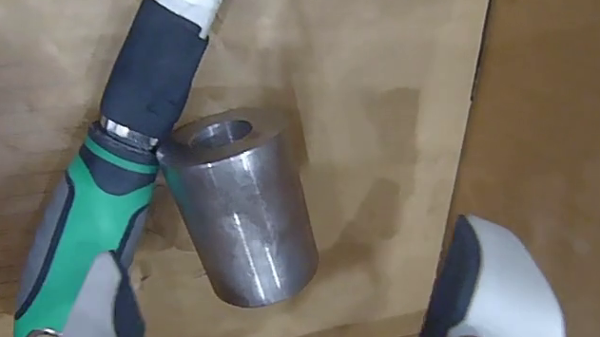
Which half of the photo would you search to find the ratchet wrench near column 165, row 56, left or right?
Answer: left
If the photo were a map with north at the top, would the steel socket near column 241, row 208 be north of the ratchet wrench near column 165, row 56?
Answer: no
